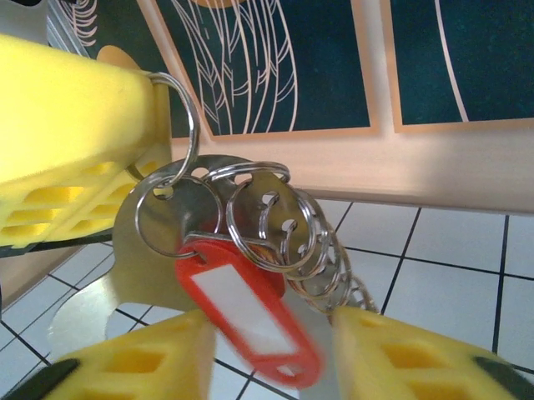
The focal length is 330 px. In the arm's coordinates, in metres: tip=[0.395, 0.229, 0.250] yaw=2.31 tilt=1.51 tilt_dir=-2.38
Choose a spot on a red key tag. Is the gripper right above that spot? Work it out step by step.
Red key tag: pixel (236, 296)
Spot straight below the gripper: (274, 324)
Offset right in the picture ≈ -0.004 m
Offset up in the picture ≈ -0.003 m
Picture right, in the arm's axes = (cos(yaw), sin(yaw)) = (cos(2.31), sin(2.31)) = (-0.674, 0.739)
Picture up, in the arm's axes = (-sin(yaw), cos(yaw)) = (-0.739, -0.674)
Move = offset right × picture right + offset up × picture up = -0.004 × (-0.674, 0.739) + (-0.003) × (-0.739, -0.674) = (0.005, -0.001) m
New position = tip + move = (0.395, 0.229) + (0.005, -0.001) = (0.400, 0.228) m
Distance to move = √(0.005² + (-0.001)²) = 0.005 m
Lined up (within 0.02 m)? 0.005 < 0.02, so yes
